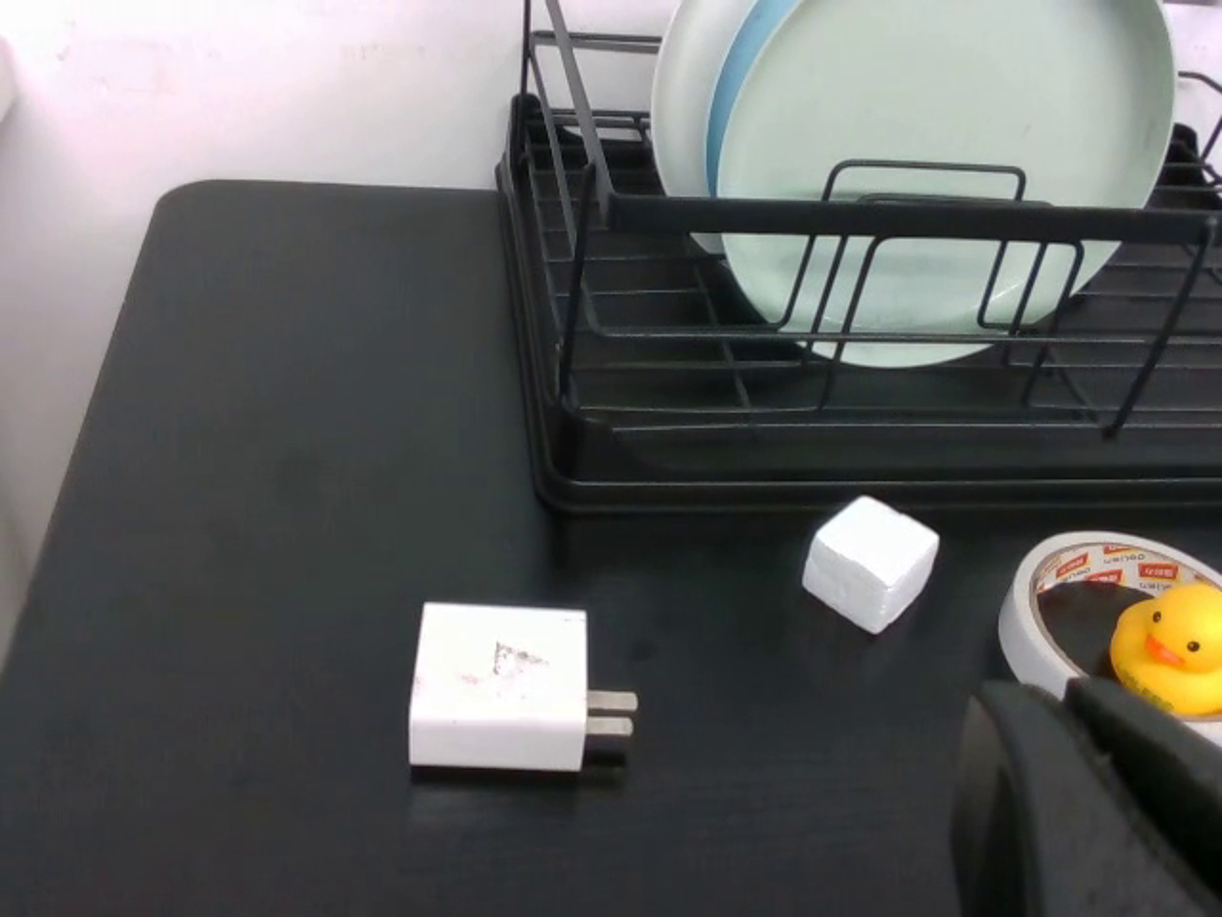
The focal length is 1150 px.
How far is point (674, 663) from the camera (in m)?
0.394
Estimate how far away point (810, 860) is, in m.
0.341
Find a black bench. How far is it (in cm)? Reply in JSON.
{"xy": [289, 480], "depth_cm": 44.6}
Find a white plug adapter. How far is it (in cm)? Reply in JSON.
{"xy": [506, 684], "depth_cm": 34.3}
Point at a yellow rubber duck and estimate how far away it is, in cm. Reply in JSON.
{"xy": [1169, 652], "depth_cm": 38.5}
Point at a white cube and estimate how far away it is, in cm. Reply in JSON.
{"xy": [873, 562], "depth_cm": 40.5}
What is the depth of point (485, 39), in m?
0.627
